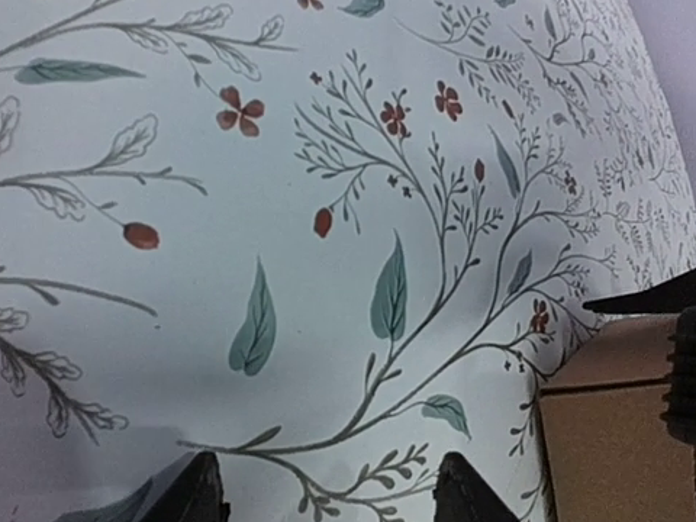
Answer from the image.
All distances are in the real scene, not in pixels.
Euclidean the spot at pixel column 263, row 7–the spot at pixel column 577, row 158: 0.204 m.
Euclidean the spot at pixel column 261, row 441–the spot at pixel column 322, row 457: 0.018 m.
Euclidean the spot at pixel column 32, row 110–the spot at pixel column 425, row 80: 0.135 m.
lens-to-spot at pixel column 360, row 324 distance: 0.133 m.
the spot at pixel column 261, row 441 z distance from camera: 0.108 m.
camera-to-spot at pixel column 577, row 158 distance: 0.259 m.
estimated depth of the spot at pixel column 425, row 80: 0.174 m.
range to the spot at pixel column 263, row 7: 0.130 m.
